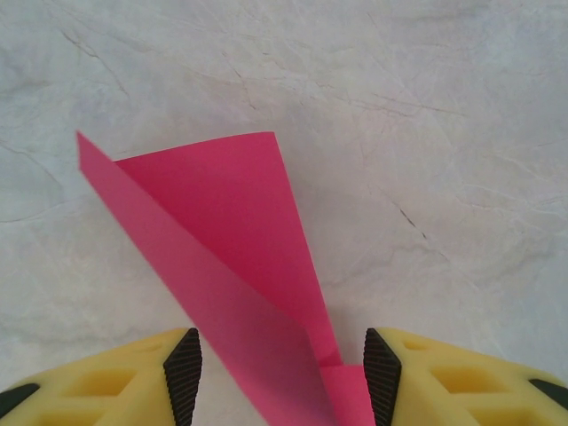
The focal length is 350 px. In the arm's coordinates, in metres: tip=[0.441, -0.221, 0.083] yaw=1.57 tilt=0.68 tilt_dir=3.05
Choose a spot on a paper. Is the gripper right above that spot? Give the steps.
Paper: at (208, 210)
Where the gripper would land: (271, 325)
Error right in the picture ≈ -0.029 m
Error up in the picture ≈ 0.051 m
Picture right, in the arm's axes = (cos(yaw), sin(yaw)) = (cos(1.57), sin(1.57)) = (0.001, 1.000)
Picture up, in the arm's axes = (-sin(yaw), cos(yaw)) = (-1.000, 0.001)
Move = error right · picture right + error up · picture up = -0.029 · (0.001, 1.000) + 0.051 · (-1.000, 0.001) = (-0.051, -0.029) m
Target = tip + move = (0.441, -0.221) + (-0.051, -0.029) = (0.390, -0.250) m
Distance to move = √((-0.051)² + (-0.029)²) = 0.059 m
Lined up (within 0.02 m)? 0.059 ≥ 0.02, so no
